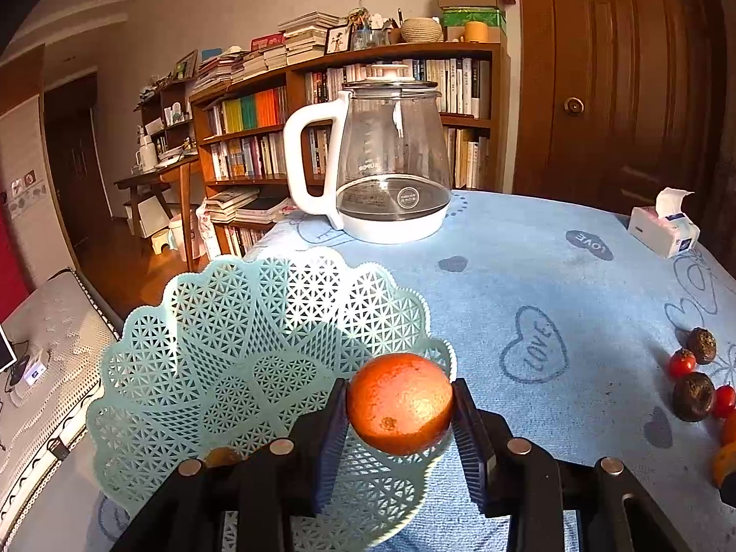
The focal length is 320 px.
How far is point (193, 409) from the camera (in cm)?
17.2
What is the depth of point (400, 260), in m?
0.322
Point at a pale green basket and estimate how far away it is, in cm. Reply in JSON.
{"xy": [222, 342], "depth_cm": 20.7}
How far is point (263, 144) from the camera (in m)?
1.313
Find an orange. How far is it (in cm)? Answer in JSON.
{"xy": [400, 403], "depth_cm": 10.0}
